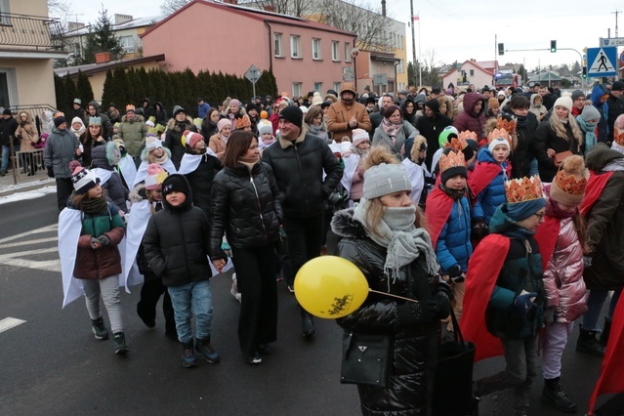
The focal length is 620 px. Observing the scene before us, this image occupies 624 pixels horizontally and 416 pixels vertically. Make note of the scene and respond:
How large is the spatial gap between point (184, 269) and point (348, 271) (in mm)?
2520

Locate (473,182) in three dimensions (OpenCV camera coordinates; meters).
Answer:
(1.53, -0.25, 5.84)

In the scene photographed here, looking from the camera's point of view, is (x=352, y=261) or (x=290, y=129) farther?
(x=290, y=129)

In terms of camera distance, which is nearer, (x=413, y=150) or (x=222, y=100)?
(x=413, y=150)

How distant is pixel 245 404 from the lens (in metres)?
4.58

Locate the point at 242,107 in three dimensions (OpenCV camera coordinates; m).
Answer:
(-1.91, -2.76, 16.98)

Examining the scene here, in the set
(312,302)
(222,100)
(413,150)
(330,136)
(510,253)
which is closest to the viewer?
(312,302)

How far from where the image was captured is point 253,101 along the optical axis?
20.4 m

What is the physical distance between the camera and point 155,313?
6.35 metres

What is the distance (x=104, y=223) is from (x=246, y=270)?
1465 millimetres

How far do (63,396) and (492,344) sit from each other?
327 cm

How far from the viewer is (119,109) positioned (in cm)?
2724

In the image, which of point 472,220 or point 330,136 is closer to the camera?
point 472,220

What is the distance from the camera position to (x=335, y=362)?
17.1 feet

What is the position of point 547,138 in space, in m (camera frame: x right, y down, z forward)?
(3.34, -0.99, 8.69)

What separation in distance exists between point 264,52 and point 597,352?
36579mm

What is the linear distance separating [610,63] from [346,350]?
636 inches

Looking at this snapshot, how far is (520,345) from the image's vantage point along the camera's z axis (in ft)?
12.7

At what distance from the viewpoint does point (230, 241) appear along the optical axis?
5.26m

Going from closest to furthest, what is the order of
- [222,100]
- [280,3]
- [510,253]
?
1. [510,253]
2. [222,100]
3. [280,3]

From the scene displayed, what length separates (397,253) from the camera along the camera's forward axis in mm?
3129

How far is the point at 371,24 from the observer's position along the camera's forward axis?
63.7m

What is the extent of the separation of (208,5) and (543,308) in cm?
3981
